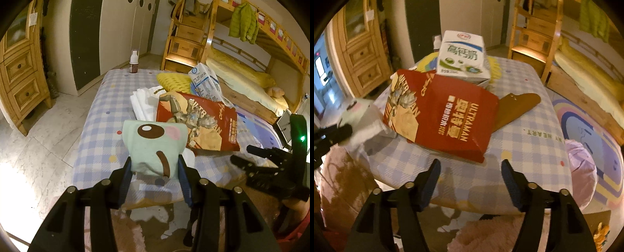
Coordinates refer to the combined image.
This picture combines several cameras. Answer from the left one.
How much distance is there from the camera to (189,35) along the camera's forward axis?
55.55 inches

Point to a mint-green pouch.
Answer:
(155, 147)

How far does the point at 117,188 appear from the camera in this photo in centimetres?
7.1

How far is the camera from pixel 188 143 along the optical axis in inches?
6.93

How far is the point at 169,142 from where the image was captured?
118 mm

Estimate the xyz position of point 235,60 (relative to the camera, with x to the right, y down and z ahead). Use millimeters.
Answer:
(1771, -1544, 1837)

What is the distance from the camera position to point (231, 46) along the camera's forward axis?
170.7 centimetres

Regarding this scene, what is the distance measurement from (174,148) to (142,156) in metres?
0.03

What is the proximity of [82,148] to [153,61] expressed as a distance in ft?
7.03

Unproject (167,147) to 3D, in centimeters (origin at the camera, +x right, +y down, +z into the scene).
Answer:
(1.3, 1.6, 11.5)

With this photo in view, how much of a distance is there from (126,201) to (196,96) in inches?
7.47

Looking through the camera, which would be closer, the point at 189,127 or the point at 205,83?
the point at 189,127

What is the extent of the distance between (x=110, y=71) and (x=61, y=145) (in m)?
0.57

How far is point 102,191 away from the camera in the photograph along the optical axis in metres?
0.06

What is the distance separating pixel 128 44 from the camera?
1.40 metres

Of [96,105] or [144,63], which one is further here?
[144,63]

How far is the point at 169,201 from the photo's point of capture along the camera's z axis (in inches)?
5.91

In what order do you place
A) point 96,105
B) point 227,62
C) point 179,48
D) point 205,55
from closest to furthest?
1. point 96,105
2. point 205,55
3. point 179,48
4. point 227,62
